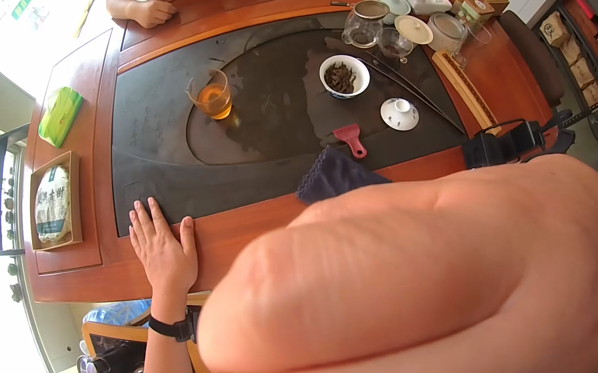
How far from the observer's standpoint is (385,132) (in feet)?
1.509

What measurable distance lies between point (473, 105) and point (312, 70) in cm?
36.7

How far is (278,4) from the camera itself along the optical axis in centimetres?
52.1

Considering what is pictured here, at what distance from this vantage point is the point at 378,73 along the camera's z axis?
1.611ft

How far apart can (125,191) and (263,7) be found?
20.90 inches

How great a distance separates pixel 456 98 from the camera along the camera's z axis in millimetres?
476

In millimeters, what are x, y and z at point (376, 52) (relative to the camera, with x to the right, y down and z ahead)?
(172, -299, 501)

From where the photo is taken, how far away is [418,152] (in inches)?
16.82

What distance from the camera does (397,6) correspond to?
0.461 meters

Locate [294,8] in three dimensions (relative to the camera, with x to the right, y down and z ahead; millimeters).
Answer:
(-14, -427, 514)

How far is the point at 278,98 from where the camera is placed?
481mm

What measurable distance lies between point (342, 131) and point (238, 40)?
12.53 inches

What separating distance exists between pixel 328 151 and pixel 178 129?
295 mm

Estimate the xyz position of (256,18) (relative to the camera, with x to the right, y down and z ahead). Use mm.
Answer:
(-104, -398, 514)

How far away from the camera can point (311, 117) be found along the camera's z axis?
47.7 cm

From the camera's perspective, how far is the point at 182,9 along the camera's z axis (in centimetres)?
56.1
